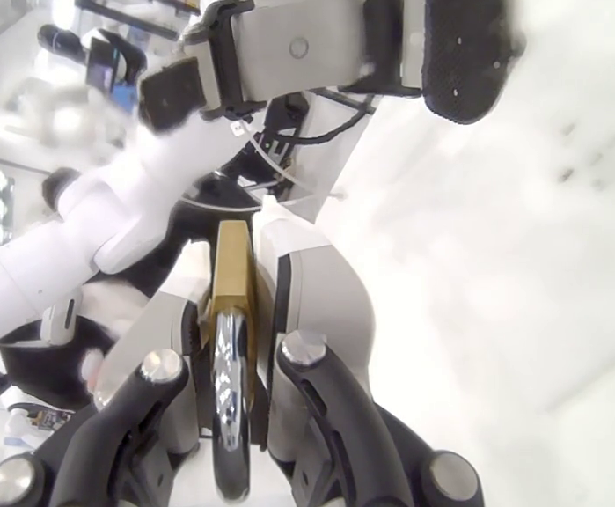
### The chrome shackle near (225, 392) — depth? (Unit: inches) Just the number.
3.4

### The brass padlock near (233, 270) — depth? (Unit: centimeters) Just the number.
10.0

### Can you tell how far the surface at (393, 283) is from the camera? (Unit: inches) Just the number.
16.9

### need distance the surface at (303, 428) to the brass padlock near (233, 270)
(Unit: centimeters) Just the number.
3.8

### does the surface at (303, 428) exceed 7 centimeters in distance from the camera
Yes.

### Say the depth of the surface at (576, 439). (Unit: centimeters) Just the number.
25.4

